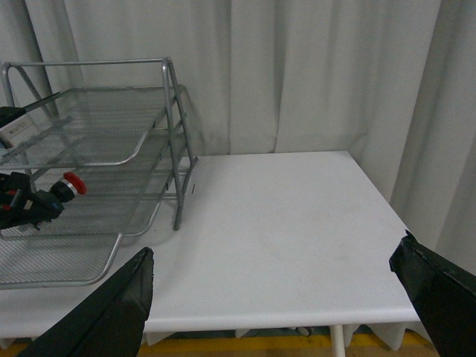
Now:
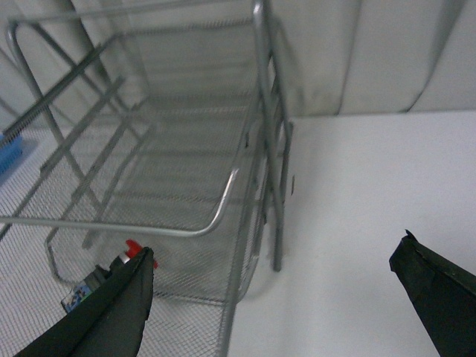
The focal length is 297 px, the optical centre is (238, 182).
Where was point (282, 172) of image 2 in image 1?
[186, 180]
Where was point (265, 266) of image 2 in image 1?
[168, 228]
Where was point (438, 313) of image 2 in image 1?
on the gripper
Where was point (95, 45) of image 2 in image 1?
[54, 93]
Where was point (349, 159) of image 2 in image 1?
[233, 175]
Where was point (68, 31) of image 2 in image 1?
[36, 82]
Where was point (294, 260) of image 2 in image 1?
[189, 224]
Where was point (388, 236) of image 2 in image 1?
[251, 209]
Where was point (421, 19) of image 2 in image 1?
[264, 92]
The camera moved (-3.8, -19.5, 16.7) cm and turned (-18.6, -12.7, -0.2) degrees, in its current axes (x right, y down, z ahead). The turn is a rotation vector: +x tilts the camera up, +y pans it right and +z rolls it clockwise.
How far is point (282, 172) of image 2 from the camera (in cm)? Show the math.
In image 1: (186, 180)
Lens distortion: small
Without the rotation = (186, 180) rotated by (18.6, 12.7, 0.2) degrees = (252, 80)
Parallax in y = 80 - 172 = -92 px
Pixels from centre = 80 - 182 = -102 px
Depth = (focal length · move down - pixels from centre · move ahead) / parallax = (297 · (-19.5) - (-102) · 16.7) / (-92) = (-5791.5 - (-1703.4)) / (-92) = -4088.1 / (-92) = 44.4 cm
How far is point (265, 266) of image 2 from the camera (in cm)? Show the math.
In image 1: (168, 228)
Lens distortion: small
Without the rotation = (168, 228) rotated by (18.6, 12.7, 0.2) degrees = (236, 130)
Parallax in y = 130 - 266 = -136 px
Pixels from centre = 130 - 182 = -52 px
Depth = (focal length · move down - pixels from centre · move ahead) / parallax = (297 · (-19.5) - (-52) · 16.7) / (-136) = (-5791.5 - (-868.4)) / (-136) = -4923.1 / (-136) = 36.2 cm
